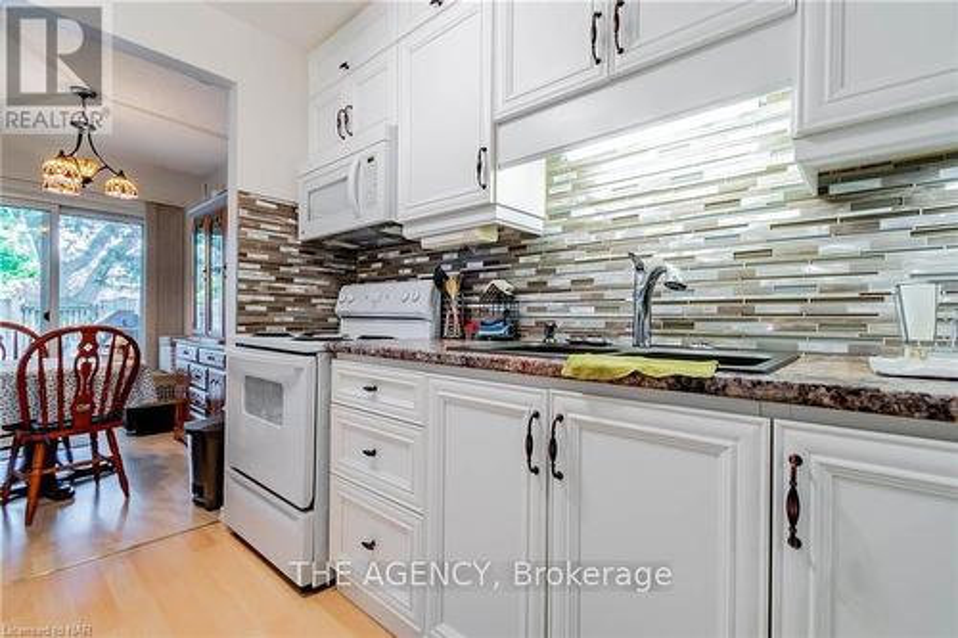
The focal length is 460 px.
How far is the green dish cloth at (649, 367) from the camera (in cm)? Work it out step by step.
Endpoints: (562, 368), (717, 367)
Actual size ≈ 29.5 cm
Size in pixels = √((717 − 562)² + (368 − 367)²) = 155 px
Distance = focal length × actual size / size in pixels = 460 × 29.5 / 155 = 87.5 cm
